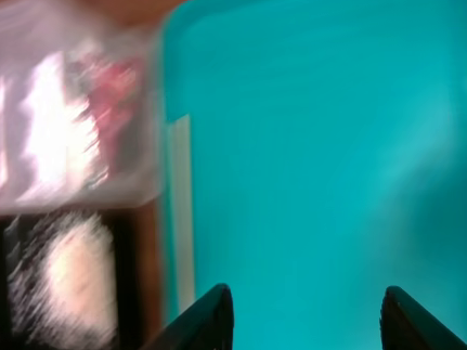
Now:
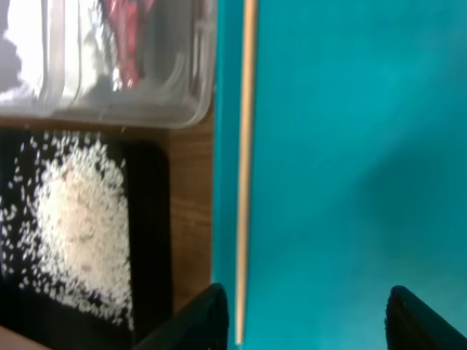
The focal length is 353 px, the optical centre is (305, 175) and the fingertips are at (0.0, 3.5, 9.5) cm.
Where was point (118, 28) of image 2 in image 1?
[104, 145]
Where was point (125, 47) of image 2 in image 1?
[108, 155]
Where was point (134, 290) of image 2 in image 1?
[117, 318]
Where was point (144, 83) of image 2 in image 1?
[120, 175]
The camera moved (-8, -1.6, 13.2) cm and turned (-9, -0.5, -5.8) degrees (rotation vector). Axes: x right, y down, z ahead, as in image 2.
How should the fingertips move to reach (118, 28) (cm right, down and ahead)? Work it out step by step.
In image 1: (104, 145)
Lens distortion: small
Without the rotation = (104, 145) rotated by (9, 0.5, 5.8) degrees = (109, 67)
Parallax in y = 67 - 28 = 39 px
Pixels from centre = 67 - 175 = -108 px
Depth = (focal length × move down - pixels from centre × move ahead) / parallax = (353 × (-1.6) - (-108) × 13.2) / 39 = (-564.8 - (-1425.6)) / 39 = 860.8 / 39 = 22.1 cm
Right of the camera = (x - centre x) × depth / focal length = (118 - 305) × 22.1 / 353 = -11.7 cm
Down from the camera = (y - centre y) × depth / focal length = (28 - 175) × 22.1 / 353 = -9.2 cm
From the fingertips = (right, down, depth) - fingertips = (-11.7, -9.2, 22.1) - (0.0, 3.5, 9.5) = (-11.7, -12.7, 12.6) cm
Between the fingers? no
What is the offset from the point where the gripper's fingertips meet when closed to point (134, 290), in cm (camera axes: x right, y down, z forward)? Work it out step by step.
In image 1: (117, 318)
Lens distortion: small
Without the rotation = (117, 318) rotated by (9, 0.5, 5.8) degrees = (119, 238)
Parallax in y = 238 - 290 = -52 px
Pixels from centre = 238 - 175 = 63 px
Depth = (focal length × move down - pixels from centre × move ahead) / parallax = (353 × (-1.6) - 63 × 13.2) / (-52) = (-564.8 - 831.6) / (-52) = -1396.4 / (-52) = 26.9 cm
Right of the camera ≈ -13.1 cm
Down from the camera ≈ 8.9 cm
From the fingertips = (right, down, depth) - fingertips = (-13.1, 8.9, 26.9) - (0.0, 3.5, 9.5) = (-13.1, 5.4, 17.4) cm
Between the fingers? no
